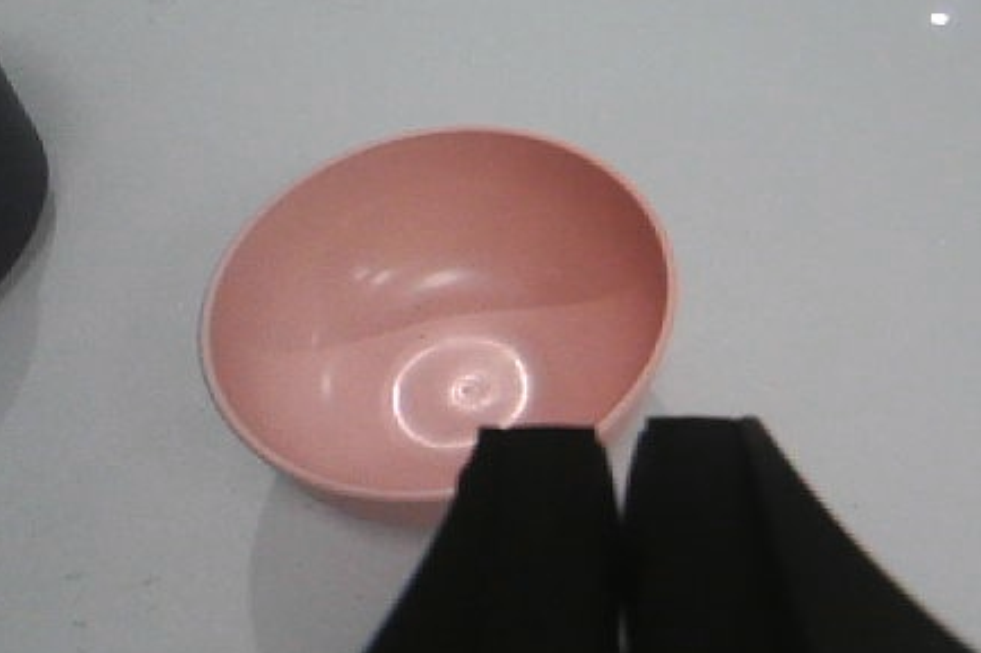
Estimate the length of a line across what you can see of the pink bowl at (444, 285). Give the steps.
Real size ≈ 13.1 cm
Opposite edges: (213, 396), (658, 224)
Size in the image = √((658 − 213)² + (396 − 224)²) = 477 px
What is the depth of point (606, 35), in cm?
49.2
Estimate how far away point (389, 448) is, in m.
0.337
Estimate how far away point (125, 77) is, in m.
0.484
